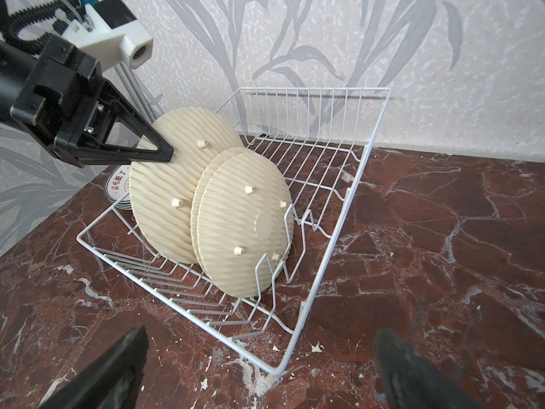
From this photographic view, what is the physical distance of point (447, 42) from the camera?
393mm

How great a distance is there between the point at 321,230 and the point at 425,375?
31.4 centimetres

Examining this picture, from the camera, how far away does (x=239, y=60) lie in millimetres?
548

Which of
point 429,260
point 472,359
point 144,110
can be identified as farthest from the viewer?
point 144,110

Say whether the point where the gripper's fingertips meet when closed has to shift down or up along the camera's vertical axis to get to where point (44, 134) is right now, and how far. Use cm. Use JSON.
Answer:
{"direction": "up", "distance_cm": 10.2}

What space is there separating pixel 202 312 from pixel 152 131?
0.776 feet

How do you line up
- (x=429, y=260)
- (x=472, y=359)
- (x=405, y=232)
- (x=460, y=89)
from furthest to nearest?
(x=460, y=89), (x=405, y=232), (x=429, y=260), (x=472, y=359)

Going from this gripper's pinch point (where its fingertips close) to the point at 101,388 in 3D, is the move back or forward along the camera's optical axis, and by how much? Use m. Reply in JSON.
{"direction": "back", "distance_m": 0.029}

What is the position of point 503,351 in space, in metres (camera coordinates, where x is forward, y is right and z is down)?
(0.259, 0.245, 0.146)

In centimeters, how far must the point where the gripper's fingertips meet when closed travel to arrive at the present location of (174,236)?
18.5

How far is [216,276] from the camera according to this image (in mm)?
262

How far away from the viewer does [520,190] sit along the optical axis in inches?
15.08

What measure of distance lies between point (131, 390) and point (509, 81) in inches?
23.18

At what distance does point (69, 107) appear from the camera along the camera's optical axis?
0.169m

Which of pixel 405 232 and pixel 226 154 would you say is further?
pixel 405 232

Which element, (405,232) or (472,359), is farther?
(405,232)

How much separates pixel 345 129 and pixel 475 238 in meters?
0.321

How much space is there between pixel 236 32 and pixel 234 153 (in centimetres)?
36.2

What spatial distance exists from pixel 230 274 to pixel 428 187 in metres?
0.365

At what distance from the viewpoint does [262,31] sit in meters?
0.487

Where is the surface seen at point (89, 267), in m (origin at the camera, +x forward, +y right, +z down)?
(0.423, -0.357, 0.115)

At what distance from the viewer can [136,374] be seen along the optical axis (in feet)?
0.275

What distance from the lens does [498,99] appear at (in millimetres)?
417

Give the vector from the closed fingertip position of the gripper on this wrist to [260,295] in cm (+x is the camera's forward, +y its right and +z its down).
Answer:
(20.7, -1.2, 6.0)

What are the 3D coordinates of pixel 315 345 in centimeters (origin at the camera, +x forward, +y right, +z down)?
(28.6, 5.3, 16.2)

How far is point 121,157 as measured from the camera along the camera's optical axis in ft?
0.672

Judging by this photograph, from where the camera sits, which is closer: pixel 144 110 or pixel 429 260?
pixel 429 260
